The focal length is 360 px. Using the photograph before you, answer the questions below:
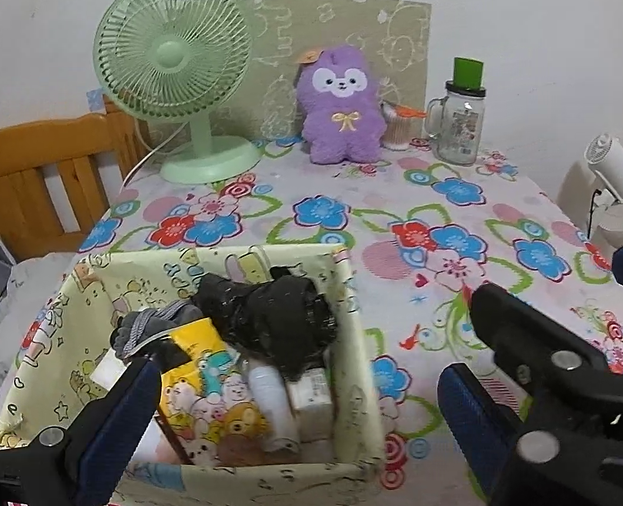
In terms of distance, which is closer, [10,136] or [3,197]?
[10,136]

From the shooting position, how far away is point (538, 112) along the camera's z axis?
67.2 centimetres

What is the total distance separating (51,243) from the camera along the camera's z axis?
2.467 ft

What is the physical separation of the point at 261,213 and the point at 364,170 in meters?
0.196

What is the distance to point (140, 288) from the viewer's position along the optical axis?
245 mm

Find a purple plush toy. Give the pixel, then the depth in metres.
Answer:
[341,110], 0.547 metres

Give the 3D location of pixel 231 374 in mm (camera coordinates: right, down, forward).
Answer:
(-41, 63, 178)

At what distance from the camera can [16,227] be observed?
0.709 meters

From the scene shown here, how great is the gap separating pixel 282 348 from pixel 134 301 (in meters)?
0.139

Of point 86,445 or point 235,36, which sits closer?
point 86,445

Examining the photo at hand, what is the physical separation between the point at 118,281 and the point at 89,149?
55.2 centimetres

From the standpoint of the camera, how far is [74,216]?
0.734 m

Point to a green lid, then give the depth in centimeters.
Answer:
(468, 73), 50.1 centimeters

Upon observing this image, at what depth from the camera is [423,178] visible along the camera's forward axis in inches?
21.34

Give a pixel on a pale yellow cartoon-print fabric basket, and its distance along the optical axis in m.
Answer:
(235, 257), 0.237 m

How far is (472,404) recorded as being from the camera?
82mm

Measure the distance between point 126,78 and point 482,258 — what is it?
49.8cm

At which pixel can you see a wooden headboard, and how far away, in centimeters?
[17,180], 63.9 centimeters

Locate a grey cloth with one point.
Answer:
(144,327)

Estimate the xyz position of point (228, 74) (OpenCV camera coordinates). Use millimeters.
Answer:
(-109, -240, 436)

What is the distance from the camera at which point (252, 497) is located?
4.96 inches

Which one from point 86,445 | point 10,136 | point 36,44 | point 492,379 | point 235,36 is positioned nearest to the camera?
point 86,445

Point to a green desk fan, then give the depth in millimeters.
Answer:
(176,69), 393 millimeters
